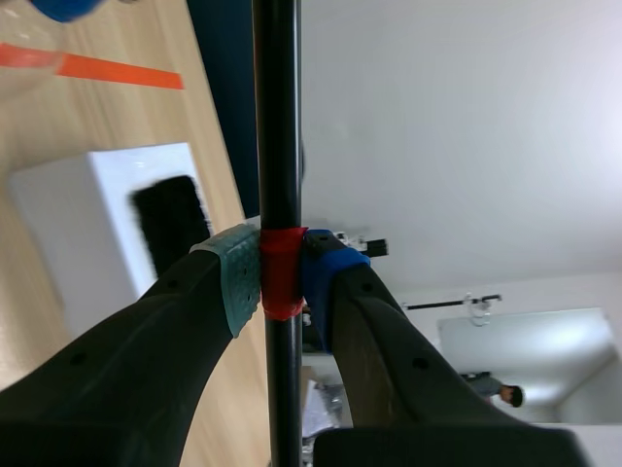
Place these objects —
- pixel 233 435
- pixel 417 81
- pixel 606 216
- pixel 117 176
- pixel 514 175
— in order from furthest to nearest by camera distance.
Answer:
pixel 606 216, pixel 514 175, pixel 417 81, pixel 233 435, pixel 117 176

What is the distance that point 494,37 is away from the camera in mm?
1117

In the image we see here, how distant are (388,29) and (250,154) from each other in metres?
0.748

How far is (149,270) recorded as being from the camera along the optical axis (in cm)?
27.8

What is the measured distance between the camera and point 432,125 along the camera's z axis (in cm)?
139.7

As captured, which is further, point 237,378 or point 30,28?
point 237,378

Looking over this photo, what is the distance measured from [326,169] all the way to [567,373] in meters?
1.824

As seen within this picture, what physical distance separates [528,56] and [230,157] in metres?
1.043

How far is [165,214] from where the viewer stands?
0.299 m

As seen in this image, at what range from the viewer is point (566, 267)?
221.5 cm

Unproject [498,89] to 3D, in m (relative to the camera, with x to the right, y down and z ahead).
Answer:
(0.603, -0.474, 1.254)

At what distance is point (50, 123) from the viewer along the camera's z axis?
0.991 feet

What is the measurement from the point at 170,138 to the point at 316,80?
3.089 ft

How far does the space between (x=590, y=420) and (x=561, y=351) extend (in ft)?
1.196

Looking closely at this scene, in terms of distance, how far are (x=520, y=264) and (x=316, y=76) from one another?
168.0 centimetres

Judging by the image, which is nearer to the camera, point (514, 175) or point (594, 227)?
point (514, 175)

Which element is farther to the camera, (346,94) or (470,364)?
(470,364)

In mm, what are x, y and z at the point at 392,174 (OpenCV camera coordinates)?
(322, -243, 1631)

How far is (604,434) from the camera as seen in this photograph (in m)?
1.895

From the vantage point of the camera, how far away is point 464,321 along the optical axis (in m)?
2.441

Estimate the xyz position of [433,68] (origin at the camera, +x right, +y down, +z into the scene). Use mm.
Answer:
(375, -521, 1210)

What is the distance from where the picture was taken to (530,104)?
129.9 cm

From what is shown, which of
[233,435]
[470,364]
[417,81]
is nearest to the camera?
[233,435]
